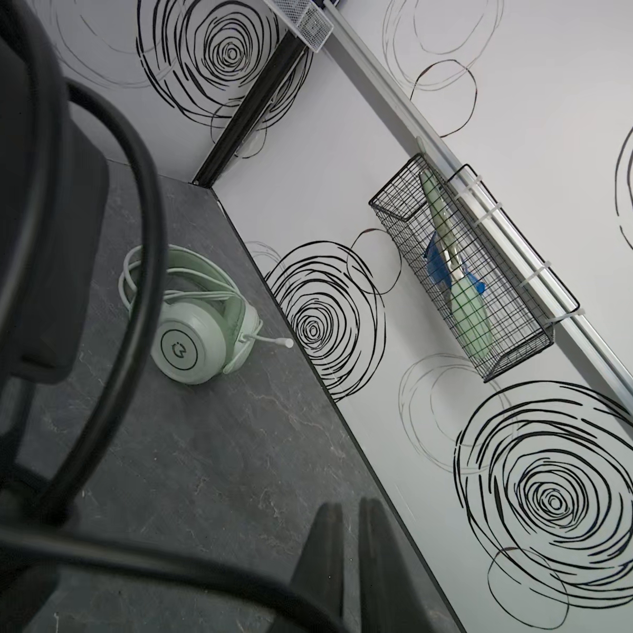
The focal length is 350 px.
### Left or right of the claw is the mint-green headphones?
I'm going with left.

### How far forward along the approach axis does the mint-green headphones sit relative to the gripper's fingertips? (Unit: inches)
I'd say 12.7 inches.

